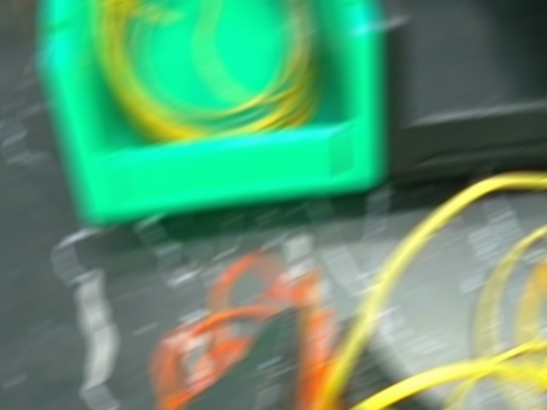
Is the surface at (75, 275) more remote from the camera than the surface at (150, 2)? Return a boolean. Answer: False
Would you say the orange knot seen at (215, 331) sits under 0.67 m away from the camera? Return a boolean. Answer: True
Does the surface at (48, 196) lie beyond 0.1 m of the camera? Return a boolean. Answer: True
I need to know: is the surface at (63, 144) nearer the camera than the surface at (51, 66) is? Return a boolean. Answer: False
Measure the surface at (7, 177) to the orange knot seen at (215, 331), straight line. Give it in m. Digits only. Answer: 0.120
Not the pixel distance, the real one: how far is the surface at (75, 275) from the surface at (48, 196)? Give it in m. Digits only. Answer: 0.041
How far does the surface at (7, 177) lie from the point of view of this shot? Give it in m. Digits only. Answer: 0.340
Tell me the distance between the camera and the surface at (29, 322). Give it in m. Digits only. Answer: 0.312
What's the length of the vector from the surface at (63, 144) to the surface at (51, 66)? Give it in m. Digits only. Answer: 0.082
